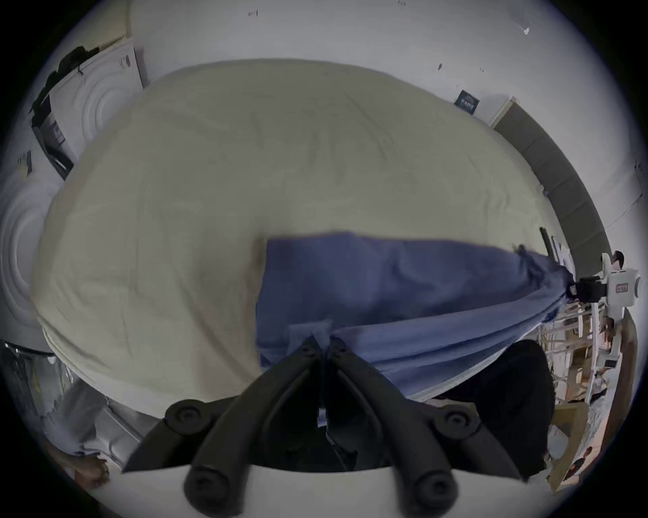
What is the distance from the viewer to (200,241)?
0.17 meters

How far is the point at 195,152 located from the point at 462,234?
0.42 m

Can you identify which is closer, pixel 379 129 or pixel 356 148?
pixel 356 148

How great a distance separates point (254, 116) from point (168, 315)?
32.5 cm

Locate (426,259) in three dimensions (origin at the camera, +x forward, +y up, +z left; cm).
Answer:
(22.2, 0.0, -13.0)

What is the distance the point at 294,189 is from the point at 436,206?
21.4 cm

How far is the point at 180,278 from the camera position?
0.15m

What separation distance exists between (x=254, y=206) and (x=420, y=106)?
2.160 ft

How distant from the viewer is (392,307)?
0.20m

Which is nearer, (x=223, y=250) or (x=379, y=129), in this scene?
(x=223, y=250)

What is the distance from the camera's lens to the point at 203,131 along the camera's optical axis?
22.7 centimetres

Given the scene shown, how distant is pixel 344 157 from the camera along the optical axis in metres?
0.25

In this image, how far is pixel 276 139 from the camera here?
0.24 meters

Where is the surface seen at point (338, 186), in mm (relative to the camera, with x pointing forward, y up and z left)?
(227, 92, -18)

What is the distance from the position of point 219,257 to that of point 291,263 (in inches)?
2.84

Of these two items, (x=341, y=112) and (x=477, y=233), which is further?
(x=341, y=112)

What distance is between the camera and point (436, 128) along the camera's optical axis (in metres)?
0.38

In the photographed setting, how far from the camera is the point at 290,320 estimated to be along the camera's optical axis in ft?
0.55

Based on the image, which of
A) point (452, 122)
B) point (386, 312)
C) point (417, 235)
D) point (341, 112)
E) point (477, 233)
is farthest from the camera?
point (452, 122)

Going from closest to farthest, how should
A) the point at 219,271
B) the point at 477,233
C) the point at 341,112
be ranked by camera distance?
the point at 219,271 < the point at 477,233 < the point at 341,112

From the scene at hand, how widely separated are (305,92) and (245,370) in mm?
507

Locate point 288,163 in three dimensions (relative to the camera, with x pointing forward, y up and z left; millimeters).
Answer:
(225, 125, 47)

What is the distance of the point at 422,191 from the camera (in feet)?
0.85
